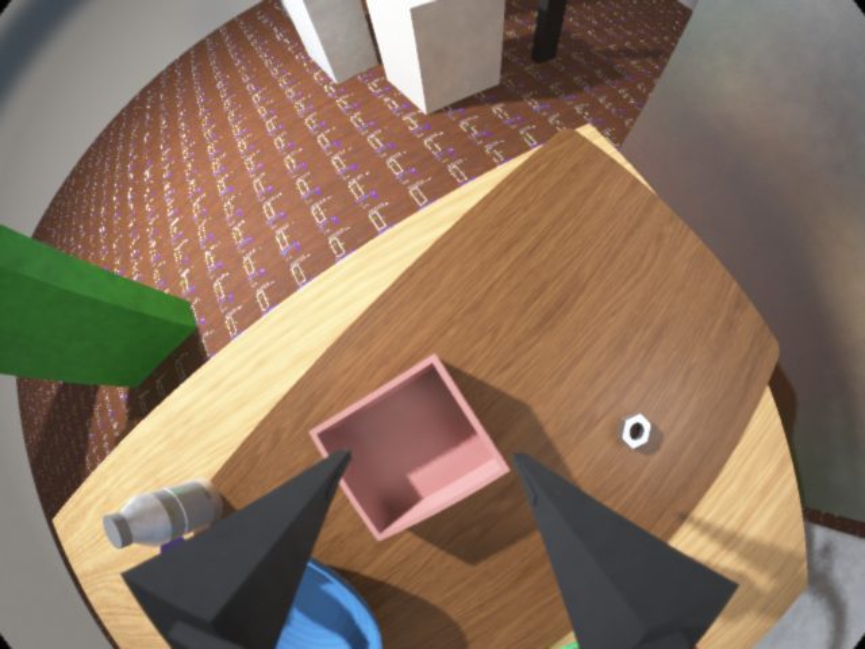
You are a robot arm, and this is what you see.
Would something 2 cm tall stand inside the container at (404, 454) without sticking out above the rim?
yes

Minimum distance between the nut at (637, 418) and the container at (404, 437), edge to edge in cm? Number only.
10

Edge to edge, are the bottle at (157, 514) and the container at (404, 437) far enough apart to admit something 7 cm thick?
yes

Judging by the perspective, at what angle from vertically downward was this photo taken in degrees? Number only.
12

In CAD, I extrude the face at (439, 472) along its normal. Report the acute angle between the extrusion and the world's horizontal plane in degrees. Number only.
90

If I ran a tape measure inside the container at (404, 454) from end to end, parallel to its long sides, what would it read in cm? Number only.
10

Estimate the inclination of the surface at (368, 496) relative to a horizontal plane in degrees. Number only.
89

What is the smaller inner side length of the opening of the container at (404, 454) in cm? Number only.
9

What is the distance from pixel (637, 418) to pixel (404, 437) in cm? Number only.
20

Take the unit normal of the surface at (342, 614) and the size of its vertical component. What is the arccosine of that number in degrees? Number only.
3

